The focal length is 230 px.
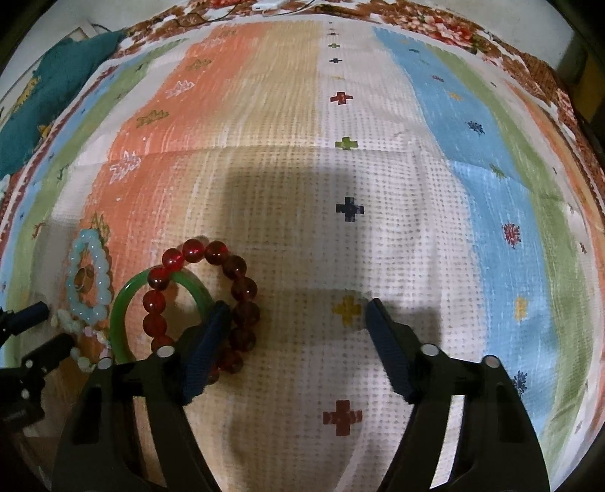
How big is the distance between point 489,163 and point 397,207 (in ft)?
0.411

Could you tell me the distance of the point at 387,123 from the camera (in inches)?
6.33

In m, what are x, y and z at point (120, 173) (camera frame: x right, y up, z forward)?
(-0.158, 0.065, 0.150)

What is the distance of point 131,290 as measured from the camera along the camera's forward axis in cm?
11.4

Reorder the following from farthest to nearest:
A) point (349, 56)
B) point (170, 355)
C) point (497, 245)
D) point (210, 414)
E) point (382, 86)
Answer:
point (349, 56) → point (382, 86) → point (497, 245) → point (210, 414) → point (170, 355)

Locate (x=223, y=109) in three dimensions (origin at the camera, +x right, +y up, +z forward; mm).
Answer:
(-70, 125, 174)

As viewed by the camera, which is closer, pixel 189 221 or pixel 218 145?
pixel 189 221

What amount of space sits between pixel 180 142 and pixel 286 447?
0.726 ft

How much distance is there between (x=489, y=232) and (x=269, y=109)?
0.647ft

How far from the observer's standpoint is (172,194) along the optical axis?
0.457 ft

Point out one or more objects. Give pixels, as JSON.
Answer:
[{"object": "green bangle", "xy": [120, 313]}, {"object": "red bead bracelet", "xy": [244, 289]}, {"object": "floral bedspread", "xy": [446, 30]}]

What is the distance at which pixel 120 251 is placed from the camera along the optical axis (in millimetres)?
124

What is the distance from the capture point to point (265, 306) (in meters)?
0.113

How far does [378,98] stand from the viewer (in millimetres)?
177

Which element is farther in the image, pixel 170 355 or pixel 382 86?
pixel 382 86

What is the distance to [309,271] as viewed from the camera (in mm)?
119

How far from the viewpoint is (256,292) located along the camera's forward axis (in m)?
0.114

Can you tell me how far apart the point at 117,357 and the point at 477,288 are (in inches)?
8.76
